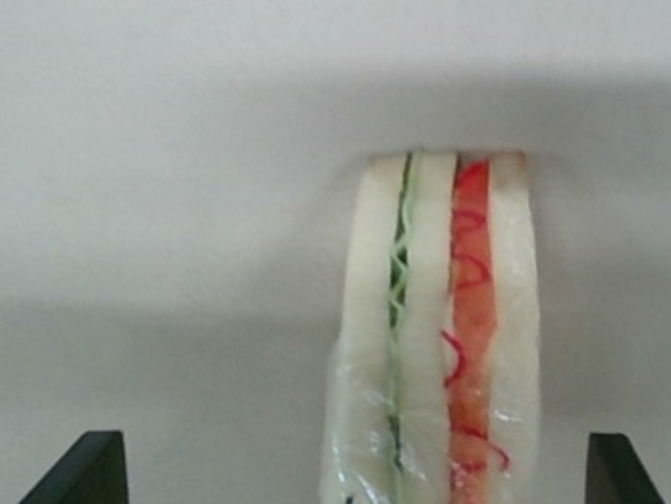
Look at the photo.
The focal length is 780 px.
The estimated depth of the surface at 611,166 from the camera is two hundred twenty-one millimetres.
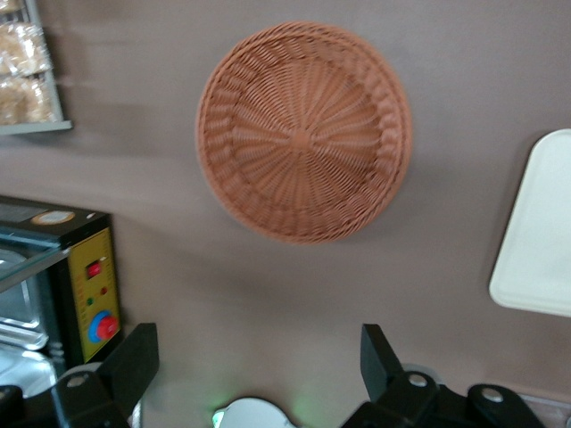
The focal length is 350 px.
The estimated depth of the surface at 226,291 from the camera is six hundred forty millimetres.
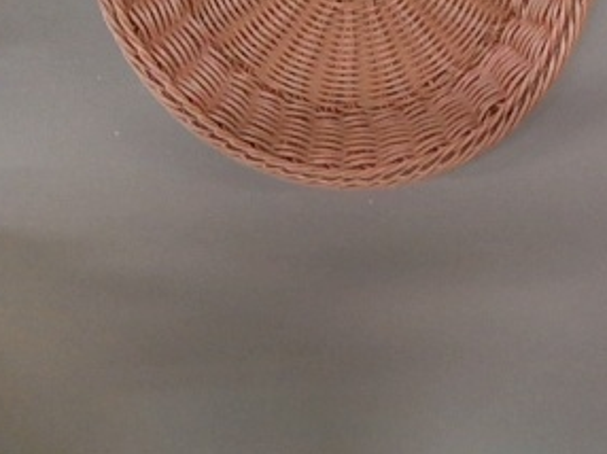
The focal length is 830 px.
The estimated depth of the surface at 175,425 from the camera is six hundred seventy-six millimetres.
